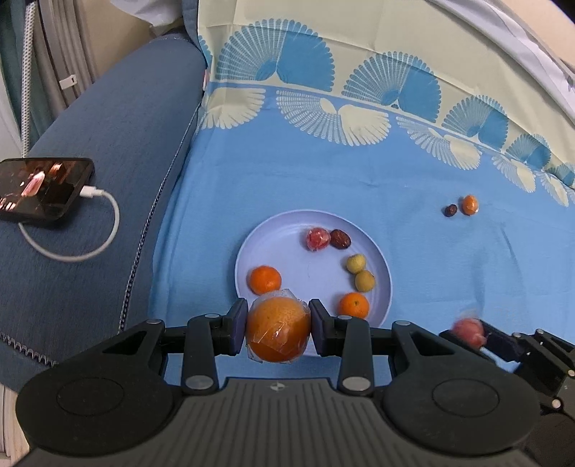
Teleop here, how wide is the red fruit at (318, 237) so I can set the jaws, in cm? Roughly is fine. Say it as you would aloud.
three centimetres
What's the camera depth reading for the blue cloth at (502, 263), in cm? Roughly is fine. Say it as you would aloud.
thirty-eight centimetres
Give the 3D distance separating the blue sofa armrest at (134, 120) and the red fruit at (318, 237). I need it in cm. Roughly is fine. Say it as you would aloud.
twenty-nine centimetres
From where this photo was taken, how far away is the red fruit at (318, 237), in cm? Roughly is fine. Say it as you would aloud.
thirty-five centimetres
